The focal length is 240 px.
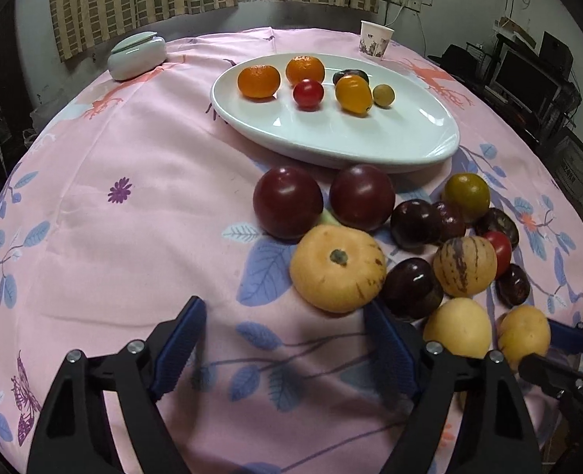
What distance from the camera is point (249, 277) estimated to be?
0.127 metres

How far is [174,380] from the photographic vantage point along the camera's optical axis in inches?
2.78

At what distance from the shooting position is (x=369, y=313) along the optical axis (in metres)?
0.109

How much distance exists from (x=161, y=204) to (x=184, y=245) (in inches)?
1.70

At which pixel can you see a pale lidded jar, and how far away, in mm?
(138, 56), 302 mm

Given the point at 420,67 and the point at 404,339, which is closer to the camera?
the point at 404,339

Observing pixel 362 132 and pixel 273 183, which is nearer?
pixel 273 183

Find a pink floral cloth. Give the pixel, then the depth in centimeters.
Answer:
[128,236], 13.7 centimeters

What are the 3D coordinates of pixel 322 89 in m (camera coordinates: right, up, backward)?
(0.032, 0.147, -0.206)

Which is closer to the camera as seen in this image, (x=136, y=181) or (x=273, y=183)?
(x=273, y=183)

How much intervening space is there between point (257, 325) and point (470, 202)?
165 millimetres

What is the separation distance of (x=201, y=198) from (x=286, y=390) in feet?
0.428

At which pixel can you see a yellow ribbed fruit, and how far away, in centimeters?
(338, 273), 10.3 centimeters

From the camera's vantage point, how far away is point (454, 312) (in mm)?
92

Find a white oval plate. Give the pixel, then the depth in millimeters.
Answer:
[383, 138], 201 millimeters

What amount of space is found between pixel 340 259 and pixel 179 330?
0.248ft

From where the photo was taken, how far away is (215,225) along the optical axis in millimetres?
145

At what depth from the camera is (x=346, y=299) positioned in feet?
0.326

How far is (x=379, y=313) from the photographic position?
98 millimetres

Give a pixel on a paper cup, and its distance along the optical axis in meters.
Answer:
[376, 39], 0.342 meters

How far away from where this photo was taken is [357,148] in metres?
0.189

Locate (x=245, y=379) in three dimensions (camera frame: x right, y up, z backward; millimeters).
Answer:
(-21, -68, -98)
